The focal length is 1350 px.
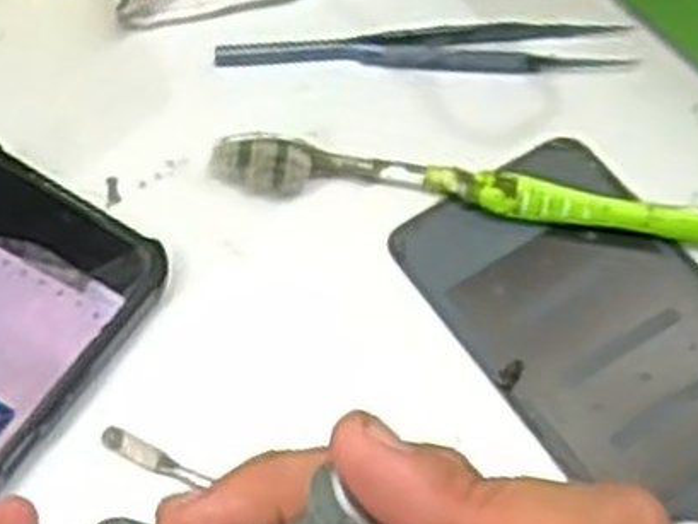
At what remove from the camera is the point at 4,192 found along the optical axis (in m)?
0.40

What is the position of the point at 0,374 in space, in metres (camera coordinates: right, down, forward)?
(-0.095, 0.031, 0.364)

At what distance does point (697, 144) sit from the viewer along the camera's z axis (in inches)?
17.19

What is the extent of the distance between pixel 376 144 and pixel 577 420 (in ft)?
0.35

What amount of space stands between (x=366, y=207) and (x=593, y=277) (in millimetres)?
70

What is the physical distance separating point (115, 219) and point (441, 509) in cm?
19.8

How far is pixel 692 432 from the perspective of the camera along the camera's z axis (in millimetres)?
389

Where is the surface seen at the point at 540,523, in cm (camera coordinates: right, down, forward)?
(2.9, 4.0, 21.5)

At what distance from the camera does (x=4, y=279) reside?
38.1 cm

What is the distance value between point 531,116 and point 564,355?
8.4cm

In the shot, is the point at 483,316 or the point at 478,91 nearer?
the point at 483,316

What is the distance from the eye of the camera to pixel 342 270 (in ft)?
1.33

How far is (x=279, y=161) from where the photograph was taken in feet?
1.34

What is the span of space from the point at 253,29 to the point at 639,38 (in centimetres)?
12.6

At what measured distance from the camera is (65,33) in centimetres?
44.5

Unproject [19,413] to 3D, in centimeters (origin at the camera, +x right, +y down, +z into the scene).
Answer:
(-8.9, 4.1, 35.9)

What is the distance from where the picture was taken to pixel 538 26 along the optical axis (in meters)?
0.46

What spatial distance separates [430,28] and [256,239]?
0.323ft

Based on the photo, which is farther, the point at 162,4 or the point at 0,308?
the point at 162,4

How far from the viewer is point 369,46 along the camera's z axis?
0.45 m

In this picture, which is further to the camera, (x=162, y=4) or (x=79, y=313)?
(x=162, y=4)
